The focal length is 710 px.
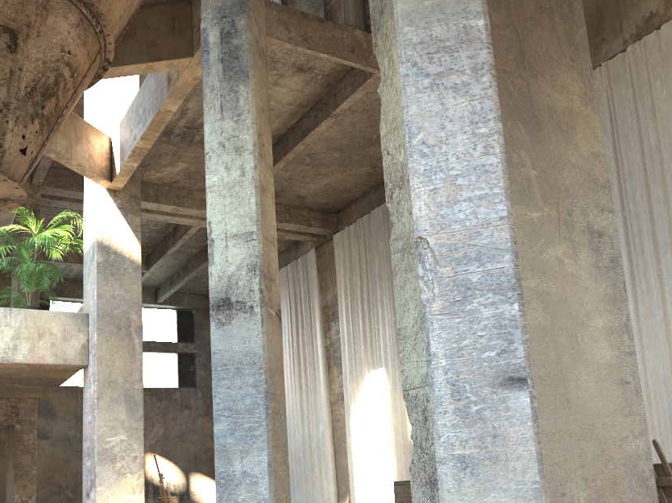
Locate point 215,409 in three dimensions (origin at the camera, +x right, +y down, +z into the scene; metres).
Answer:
(-0.65, 0.85, 3.75)

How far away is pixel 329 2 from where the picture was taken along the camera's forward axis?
43.3 ft

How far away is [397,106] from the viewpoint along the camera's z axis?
3.96m

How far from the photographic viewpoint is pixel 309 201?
20097 mm

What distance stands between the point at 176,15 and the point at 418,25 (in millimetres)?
5270

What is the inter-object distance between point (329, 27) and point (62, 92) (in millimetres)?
8429

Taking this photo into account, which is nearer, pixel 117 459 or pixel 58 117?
pixel 58 117

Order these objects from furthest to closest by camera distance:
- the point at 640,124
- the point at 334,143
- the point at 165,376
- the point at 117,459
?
the point at 165,376 → the point at 334,143 → the point at 640,124 → the point at 117,459

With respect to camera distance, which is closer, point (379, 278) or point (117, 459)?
point (117, 459)

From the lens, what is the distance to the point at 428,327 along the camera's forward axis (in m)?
2.30

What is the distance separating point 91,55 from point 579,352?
158 inches

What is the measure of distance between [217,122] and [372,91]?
11.1 meters

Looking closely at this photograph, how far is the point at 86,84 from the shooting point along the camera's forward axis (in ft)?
18.2

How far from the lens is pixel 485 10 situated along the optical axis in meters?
2.60

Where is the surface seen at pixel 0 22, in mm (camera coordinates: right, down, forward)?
(-2102, -1417, 4646)

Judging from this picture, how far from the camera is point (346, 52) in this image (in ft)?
42.5

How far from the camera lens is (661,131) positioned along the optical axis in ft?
39.7

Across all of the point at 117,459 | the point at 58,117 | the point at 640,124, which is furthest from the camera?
the point at 640,124

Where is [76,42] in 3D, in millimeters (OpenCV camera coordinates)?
(-1800, -1434, 5124)

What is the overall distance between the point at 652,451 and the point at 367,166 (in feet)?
32.4

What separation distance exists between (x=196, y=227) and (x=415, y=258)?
16778 mm

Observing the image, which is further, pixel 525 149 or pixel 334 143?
pixel 334 143

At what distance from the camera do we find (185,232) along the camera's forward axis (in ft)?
66.8
